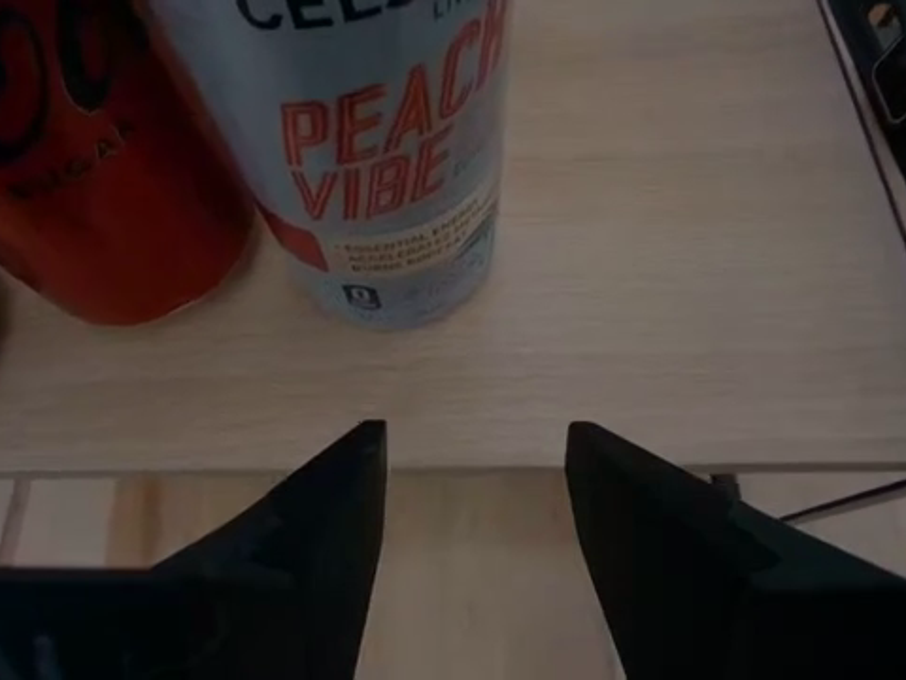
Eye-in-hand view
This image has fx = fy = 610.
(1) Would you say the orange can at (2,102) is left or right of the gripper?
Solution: Confirmed: left.
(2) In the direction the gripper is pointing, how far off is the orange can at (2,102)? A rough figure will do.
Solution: 1 centimetre.
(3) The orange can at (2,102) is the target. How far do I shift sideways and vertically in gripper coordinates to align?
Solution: The gripper should go 8.0 cm to the left and 5.9 cm up.
